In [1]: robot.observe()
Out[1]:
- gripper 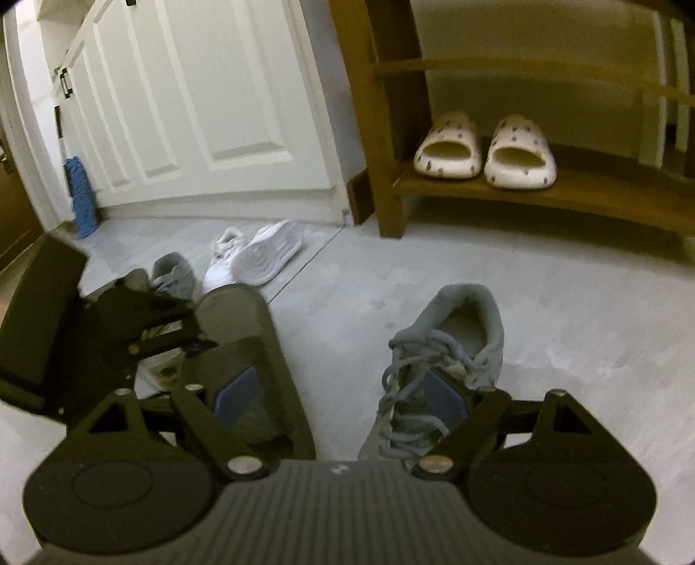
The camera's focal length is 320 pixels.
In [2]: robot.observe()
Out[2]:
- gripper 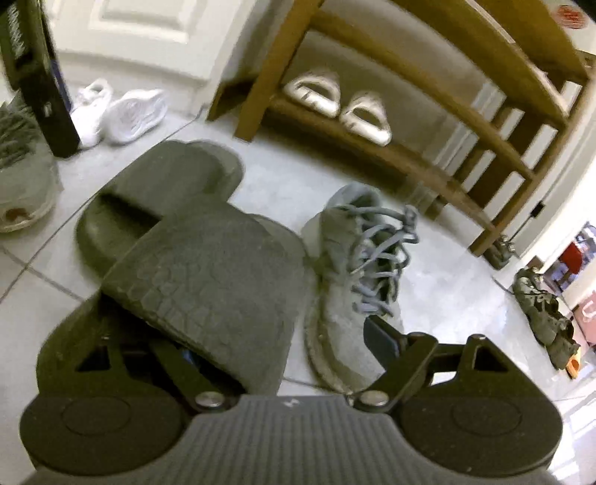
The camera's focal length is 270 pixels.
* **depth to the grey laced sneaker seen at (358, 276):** 0.235 metres
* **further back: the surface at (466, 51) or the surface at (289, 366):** The surface at (466, 51)
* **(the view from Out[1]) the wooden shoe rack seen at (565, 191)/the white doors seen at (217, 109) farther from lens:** The white doors
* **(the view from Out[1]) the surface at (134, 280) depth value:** 0.399 metres
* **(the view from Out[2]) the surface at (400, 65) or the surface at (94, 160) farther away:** The surface at (400, 65)
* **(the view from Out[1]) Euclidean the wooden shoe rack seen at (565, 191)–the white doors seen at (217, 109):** 0.635 metres
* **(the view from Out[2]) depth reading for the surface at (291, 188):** 0.431 metres
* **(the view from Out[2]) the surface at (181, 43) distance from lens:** 0.372 metres
